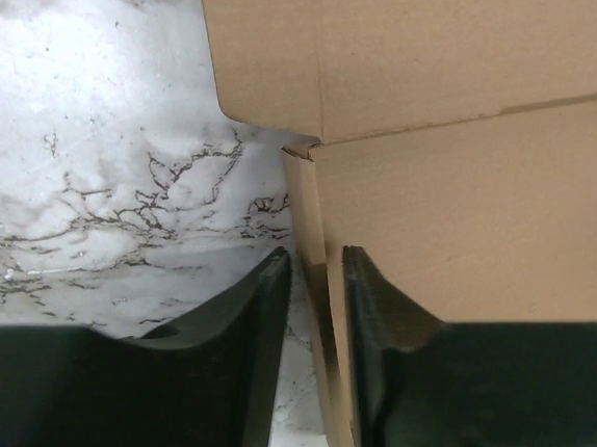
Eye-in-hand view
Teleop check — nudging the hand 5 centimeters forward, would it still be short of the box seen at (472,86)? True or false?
False
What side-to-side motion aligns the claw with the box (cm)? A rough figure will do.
right: 5
